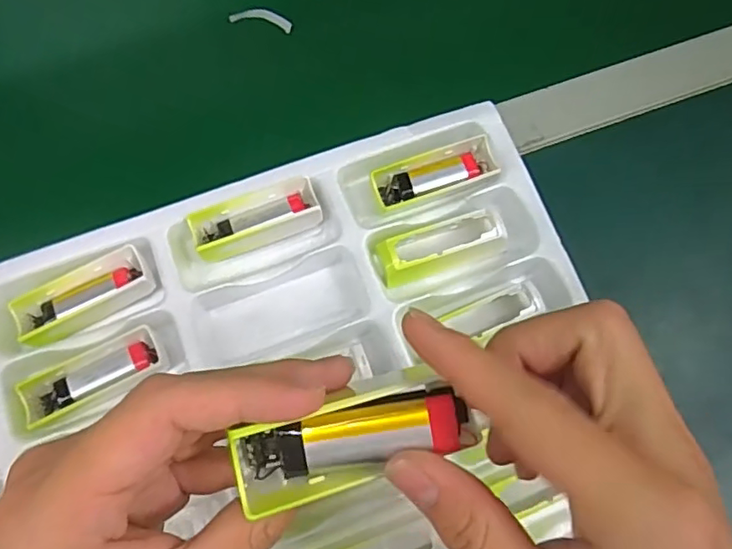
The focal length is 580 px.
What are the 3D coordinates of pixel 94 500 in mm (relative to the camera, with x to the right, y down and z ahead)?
(-67, 56, 143)

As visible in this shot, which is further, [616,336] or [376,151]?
[376,151]

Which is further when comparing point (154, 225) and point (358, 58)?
point (358, 58)

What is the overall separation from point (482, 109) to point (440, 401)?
0.850 feet

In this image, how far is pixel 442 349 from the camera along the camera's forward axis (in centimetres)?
16.8

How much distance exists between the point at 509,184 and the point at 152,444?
11.02 inches

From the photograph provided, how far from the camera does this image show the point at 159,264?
0.35m

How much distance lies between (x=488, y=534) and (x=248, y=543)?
7.1cm

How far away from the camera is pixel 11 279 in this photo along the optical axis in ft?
1.14

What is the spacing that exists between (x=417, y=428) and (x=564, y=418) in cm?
4.4

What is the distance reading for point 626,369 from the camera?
0.541 ft

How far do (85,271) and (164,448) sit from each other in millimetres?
230

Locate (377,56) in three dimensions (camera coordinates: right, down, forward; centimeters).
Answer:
(2.2, -41.3, 109.7)

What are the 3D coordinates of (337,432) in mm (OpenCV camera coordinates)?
(-9, 48, 175)

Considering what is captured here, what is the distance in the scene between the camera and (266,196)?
1.197 ft

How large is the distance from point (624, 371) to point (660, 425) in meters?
0.02

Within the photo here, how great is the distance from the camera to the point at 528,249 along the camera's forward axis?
0.36 metres

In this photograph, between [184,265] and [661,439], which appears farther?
[184,265]

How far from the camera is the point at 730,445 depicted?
346mm

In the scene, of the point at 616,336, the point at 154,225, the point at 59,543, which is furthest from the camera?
the point at 154,225

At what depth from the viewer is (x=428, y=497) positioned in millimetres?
166

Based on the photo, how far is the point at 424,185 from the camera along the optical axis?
1.201ft

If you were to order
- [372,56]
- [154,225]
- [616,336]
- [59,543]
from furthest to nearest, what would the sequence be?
[372,56] > [154,225] > [616,336] > [59,543]
